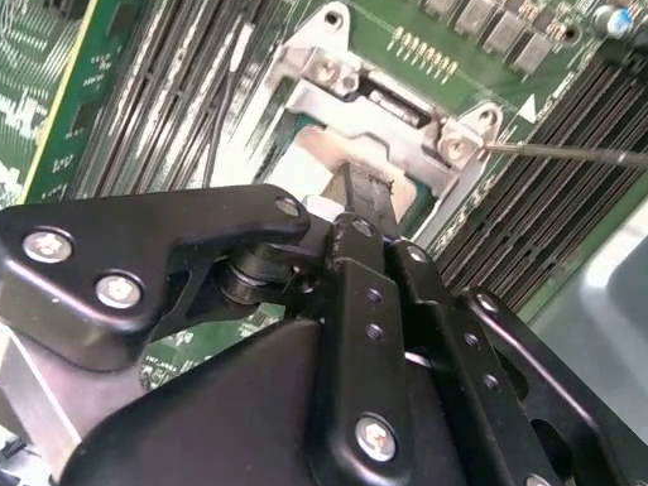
**Estimate the distance that separates the spot at pixel column 556, row 288 and the spot at pixel column 315, row 450. (in centimeters) Just the number.**
15.0

**Please report the distance between the lens and the spot at pixel column 608, row 68. (in centimeters) Just the number.**
14.6

**Can you tell how far the spot at pixel column 555, row 28 is from the camera (centimeters)? Just the number.**
14.4

**If I'm looking through this camera, how far away is the spot at pixel column 556, row 288 (centimeters)? Just the number.**
18.5

